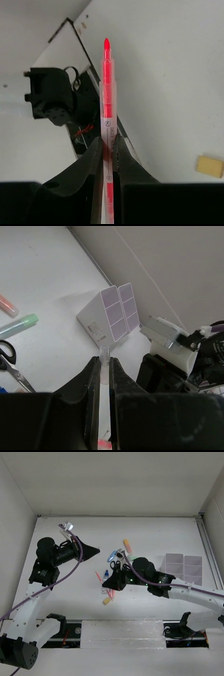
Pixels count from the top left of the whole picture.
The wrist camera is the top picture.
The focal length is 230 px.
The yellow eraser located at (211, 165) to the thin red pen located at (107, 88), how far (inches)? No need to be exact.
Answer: 9 in.
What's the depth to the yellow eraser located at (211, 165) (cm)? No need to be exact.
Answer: 29 cm.
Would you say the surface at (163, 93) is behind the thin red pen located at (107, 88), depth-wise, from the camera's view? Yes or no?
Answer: Yes.
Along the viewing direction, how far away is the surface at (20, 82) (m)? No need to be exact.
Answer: 0.35 m.
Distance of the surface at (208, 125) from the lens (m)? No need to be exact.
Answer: 0.32 m.
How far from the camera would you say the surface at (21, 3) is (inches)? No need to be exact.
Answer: 22 in.
